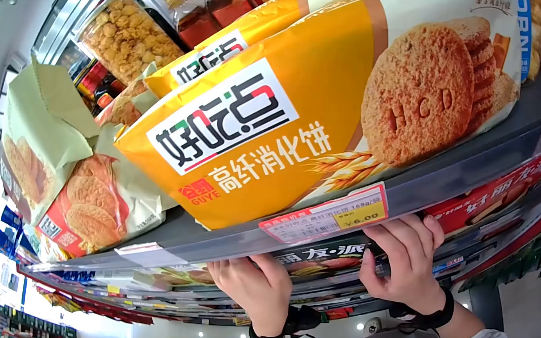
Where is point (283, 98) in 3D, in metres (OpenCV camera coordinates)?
(0.005, -0.026, 0.086)

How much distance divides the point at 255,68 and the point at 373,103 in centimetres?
4.8

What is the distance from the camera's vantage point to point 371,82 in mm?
82

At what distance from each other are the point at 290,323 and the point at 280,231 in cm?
22.0

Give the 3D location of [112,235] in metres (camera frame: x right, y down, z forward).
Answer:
(-0.158, 0.066, 0.197)

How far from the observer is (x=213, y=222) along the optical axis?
5.51 inches

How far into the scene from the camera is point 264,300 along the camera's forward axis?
0.224 m

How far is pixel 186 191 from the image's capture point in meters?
0.119

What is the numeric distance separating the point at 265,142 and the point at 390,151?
5.9 cm

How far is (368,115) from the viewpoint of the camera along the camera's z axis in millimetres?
92

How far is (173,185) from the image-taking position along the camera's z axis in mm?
118

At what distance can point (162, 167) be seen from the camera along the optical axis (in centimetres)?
10.9

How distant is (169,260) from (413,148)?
0.206m

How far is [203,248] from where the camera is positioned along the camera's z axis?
0.170 m

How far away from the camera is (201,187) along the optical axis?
118 millimetres

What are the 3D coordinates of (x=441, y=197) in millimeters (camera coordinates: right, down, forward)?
(105, 17, 119)

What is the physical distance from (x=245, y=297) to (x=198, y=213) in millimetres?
138
